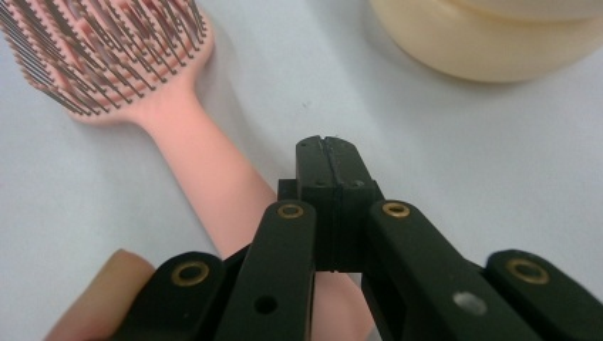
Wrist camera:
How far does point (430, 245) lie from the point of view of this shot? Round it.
Around 6 centimeters.
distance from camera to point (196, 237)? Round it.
Around 12 centimeters.
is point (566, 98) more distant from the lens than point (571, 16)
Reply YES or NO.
YES.
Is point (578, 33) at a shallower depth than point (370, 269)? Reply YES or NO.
NO.
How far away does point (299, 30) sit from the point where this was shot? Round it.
Around 14 centimeters.
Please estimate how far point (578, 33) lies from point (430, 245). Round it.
Around 10 centimeters.
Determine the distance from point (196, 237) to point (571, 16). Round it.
Around 14 centimeters.
